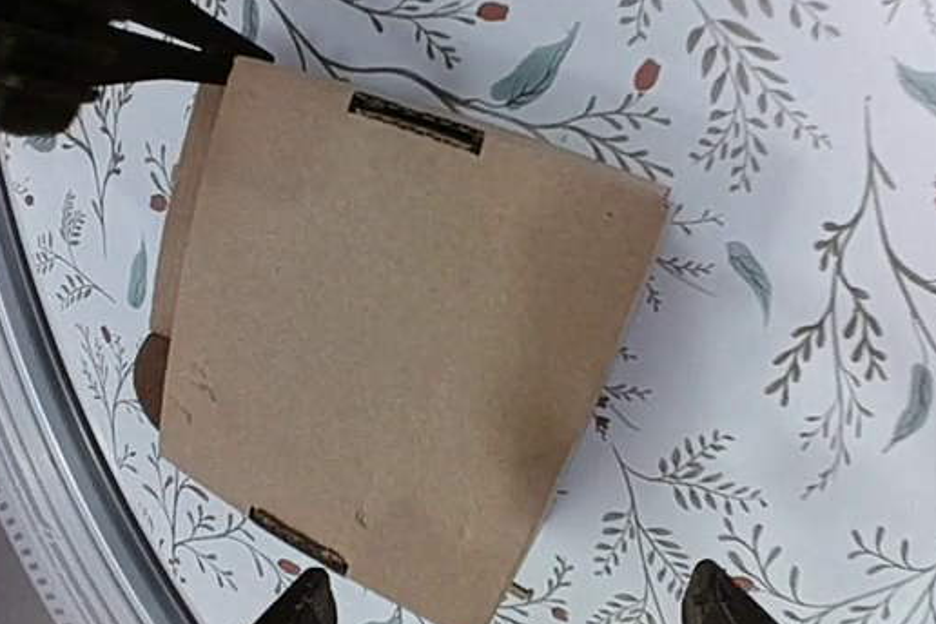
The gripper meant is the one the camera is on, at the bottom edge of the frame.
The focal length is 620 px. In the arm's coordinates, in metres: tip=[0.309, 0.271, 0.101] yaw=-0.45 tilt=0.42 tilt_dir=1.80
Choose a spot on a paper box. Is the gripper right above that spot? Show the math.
Paper box: at (396, 287)
Where the gripper would land: (546, 517)
Gap right in the picture ≈ -0.030 m
Gap up in the picture ≈ 0.048 m
Picture right, in the arm's axes = (cos(yaw), sin(yaw)) = (cos(-0.45), sin(-0.45)) = (0.900, -0.435)
Picture up, in the arm's axes = (-sin(yaw), cos(yaw)) = (0.435, 0.900)
Move = gap right × picture right + gap up × picture up = -0.030 × (0.900, -0.435) + 0.048 × (0.435, 0.900) = (-0.006, 0.056) m
Goal = tip + move = (0.309, 0.271) + (-0.006, 0.056) = (0.303, 0.327) m
Distance to move = √((-0.006)² + 0.056²) = 0.056 m
Lined up (within 0.02 m)? 0.056 ≥ 0.02, so no
